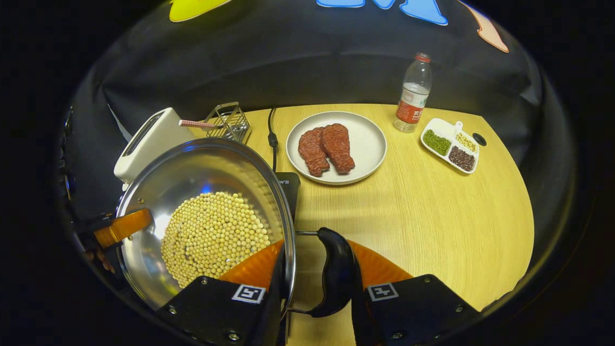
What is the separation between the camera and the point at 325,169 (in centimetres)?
31.7

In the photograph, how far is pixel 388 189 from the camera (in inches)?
11.24

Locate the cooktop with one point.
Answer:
(288,184)

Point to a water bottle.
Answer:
(413,96)

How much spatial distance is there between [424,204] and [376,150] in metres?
0.16

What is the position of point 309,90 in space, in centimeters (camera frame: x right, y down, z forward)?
(0.3, -26.0, 43.0)

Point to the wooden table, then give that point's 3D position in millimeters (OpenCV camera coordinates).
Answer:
(425, 217), at (202, 87, 238)

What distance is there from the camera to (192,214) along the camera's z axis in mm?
191

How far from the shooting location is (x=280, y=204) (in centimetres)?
12.0

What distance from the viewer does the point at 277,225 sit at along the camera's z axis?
0.483 ft

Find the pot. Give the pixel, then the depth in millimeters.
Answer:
[198,173], 198 millimeters

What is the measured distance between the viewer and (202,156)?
7.19 inches

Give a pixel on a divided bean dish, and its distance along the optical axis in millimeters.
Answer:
(450, 143), 300 millimeters

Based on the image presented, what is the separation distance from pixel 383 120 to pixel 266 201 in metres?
0.39

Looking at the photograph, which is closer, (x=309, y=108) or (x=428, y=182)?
(x=428, y=182)

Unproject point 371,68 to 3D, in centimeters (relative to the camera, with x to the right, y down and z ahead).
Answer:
(16.2, -30.5, 34.4)

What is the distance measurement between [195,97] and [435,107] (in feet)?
2.50

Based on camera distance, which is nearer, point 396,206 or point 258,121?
point 396,206

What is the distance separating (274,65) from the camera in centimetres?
35.6

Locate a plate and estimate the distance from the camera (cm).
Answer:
(368, 146), 34.3 cm

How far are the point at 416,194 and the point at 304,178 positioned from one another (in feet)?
0.70

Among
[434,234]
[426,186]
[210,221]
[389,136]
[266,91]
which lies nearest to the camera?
[210,221]

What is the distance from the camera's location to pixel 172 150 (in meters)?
0.17
